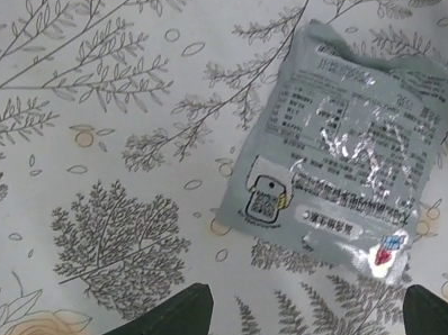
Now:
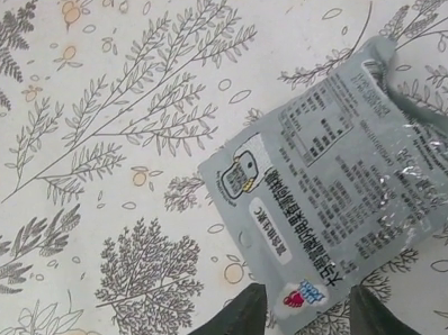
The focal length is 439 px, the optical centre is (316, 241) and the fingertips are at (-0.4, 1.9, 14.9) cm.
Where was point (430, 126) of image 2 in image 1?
[400, 71]
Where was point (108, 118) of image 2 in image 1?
[19, 68]
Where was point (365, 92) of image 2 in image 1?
[338, 71]
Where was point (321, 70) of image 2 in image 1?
[276, 26]
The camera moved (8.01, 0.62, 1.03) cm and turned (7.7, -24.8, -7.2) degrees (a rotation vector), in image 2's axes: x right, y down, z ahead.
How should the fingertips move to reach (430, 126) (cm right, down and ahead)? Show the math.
Same point in image 1: (400, 71)
Lens distortion: small
With the camera's turn undone = (400, 71) rotated by (-7.7, 24.8, 7.2) degrees = (643, 135)
Parallax in x = 643 − 430 = 213 px
Pixels from centre = 643 − 316 = 327 px
Depth = (focal length × move right − pixels from centre × move ahead) / parallax = (439 × 8.01 − 327 × 1.03) / 213 = (3516.39 − 336.81) / 213 = 3179.58 / 213 = 14.9 cm
Right of the camera = (x − centre x) × depth / focal length = (430 − 316) × 14.9 / 439 = 3.9 cm
Down from the camera = (y − centre y) × depth / focal length = (126 − 241) × 14.9 / 439 = -3.9 cm
Offset = (right, down, depth) − fingertips = (3.9, -3.9, 14.9) − (-0.4, 1.9, 14.9) = (4.3, -5.8, 0.0) cm
Between the fingers? no
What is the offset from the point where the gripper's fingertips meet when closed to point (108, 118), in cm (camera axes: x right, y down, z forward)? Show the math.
Same point in image 1: (19, 68)
Lens distortion: small
With the camera's turn undone = (19, 68) rotated by (-7.7, 24.8, 7.2) degrees = (265, 136)
Parallax in x = 265 − 108 = 157 px
Pixels from centre = 265 − 316 = -51 px
Depth = (focal length × move right − pixels from centre × move ahead) / parallax = (439 × 8.01 − (-51) × 1.03) / 157 = (3516.39 − (-52.53)) / 157 = 3568.92 / 157 = 22.7 cm
Right of the camera ≈ -10.9 cm
Down from the camera ≈ -6.4 cm
Offset = (right, down, depth) − fingertips = (-10.9, -6.4, 22.7) − (-0.4, 1.9, 14.9) = (-10.5, -8.3, 7.8) cm
Between the fingers? no
